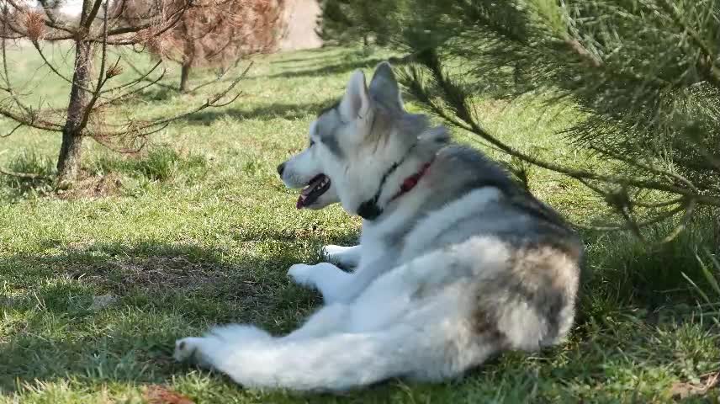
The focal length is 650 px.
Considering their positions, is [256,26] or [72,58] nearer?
[72,58]

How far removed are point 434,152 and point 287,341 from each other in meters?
1.43

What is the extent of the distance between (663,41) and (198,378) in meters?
2.16

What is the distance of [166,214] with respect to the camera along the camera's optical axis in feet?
19.5

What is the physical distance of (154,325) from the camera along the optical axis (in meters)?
3.21

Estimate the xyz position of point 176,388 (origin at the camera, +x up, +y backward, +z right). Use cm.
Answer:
(-73, -258, -72)

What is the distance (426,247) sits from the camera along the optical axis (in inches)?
123

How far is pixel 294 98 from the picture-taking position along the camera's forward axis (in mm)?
15703

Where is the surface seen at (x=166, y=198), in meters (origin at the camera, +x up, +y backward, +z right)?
(0.04, -6.70, -1.98)

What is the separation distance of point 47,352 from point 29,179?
5.22m

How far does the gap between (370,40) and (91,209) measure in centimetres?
458

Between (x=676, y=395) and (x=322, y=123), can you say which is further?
(x=322, y=123)

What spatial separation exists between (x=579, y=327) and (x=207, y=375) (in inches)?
66.0

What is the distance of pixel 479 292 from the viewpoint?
255 centimetres

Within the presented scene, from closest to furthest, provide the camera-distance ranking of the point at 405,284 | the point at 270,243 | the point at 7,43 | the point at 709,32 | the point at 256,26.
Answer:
the point at 709,32 → the point at 405,284 → the point at 270,243 → the point at 7,43 → the point at 256,26

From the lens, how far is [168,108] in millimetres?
15438

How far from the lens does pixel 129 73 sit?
72.9ft

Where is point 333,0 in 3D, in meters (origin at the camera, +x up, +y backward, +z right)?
(1.00, -3.25, -0.13)

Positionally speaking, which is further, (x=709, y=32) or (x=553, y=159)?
(x=553, y=159)

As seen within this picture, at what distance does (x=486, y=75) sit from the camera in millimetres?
2777

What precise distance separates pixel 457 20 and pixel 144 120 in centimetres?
619

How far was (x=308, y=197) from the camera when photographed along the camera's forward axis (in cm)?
404

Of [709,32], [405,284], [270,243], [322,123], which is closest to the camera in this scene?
[709,32]
